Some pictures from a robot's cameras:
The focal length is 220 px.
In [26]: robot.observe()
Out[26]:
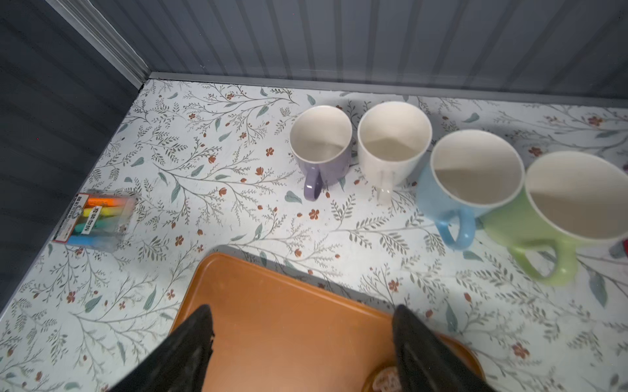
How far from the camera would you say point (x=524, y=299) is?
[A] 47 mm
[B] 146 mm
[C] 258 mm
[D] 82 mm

[C] 258 mm

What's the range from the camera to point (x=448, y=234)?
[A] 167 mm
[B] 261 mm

[B] 261 mm

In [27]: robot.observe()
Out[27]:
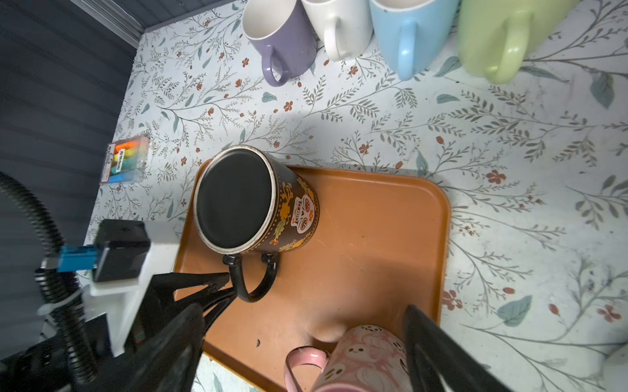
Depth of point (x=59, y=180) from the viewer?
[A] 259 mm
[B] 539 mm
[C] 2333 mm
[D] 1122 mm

[B] 539 mm

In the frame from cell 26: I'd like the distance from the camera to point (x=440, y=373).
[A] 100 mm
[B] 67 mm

[B] 67 mm

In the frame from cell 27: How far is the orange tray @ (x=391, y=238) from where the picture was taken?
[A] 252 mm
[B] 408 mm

[A] 252 mm

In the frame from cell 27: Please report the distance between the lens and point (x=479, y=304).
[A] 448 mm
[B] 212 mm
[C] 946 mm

[B] 212 mm

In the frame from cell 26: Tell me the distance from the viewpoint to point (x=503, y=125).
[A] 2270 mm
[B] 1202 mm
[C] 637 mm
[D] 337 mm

[D] 337 mm

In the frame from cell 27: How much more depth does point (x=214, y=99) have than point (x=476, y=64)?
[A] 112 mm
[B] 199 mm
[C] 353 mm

[B] 199 mm

